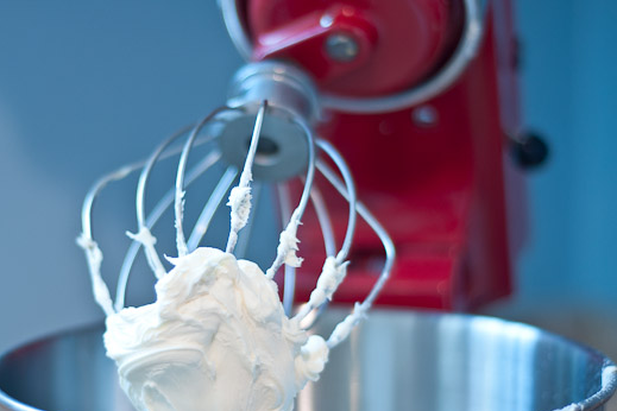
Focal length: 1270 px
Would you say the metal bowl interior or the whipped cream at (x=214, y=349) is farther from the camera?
the metal bowl interior

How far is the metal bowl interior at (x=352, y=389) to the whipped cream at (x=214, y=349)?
roughly 0.111 m

